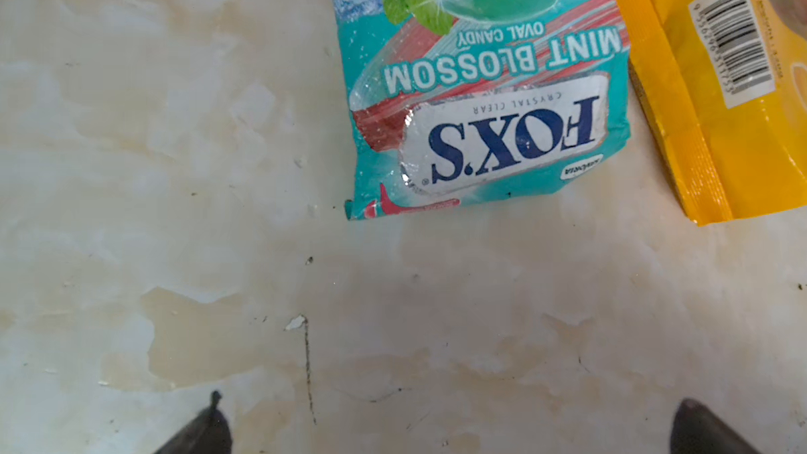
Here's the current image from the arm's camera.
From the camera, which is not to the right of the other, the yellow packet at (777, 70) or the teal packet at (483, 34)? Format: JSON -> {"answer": "the teal packet"}
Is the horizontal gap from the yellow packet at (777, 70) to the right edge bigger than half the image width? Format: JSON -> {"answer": "no"}
